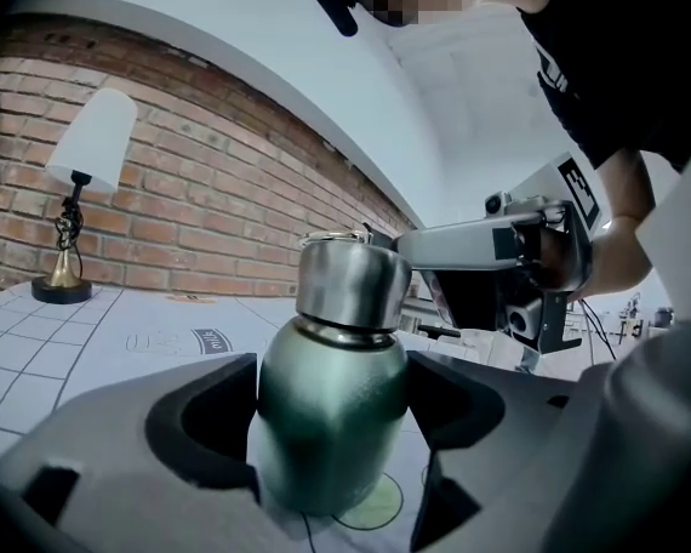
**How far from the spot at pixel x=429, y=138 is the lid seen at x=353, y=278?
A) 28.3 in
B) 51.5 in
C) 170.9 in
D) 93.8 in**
D

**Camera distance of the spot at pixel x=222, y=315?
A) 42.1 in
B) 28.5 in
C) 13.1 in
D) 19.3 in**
C

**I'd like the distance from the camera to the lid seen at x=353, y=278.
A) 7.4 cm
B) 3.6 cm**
A

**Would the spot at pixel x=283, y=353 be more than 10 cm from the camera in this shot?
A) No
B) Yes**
A

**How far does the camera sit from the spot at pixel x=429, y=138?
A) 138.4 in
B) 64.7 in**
B

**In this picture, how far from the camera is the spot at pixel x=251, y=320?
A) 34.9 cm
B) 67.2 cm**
A

